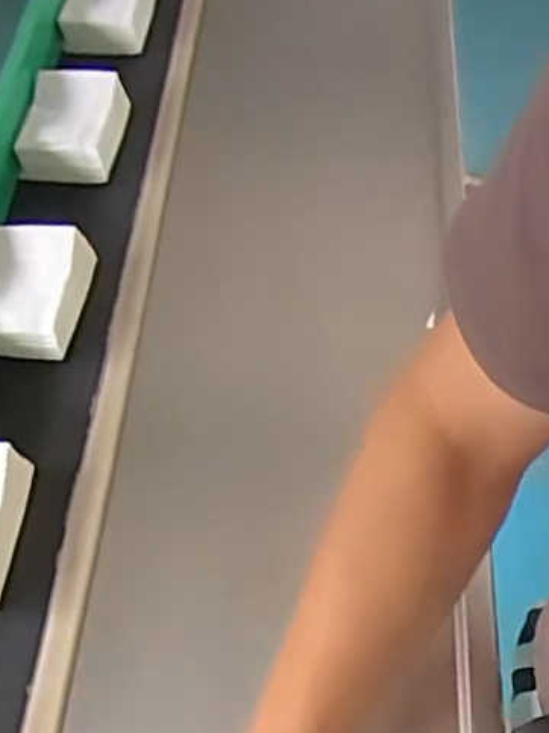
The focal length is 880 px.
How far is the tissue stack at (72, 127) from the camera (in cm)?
74.4
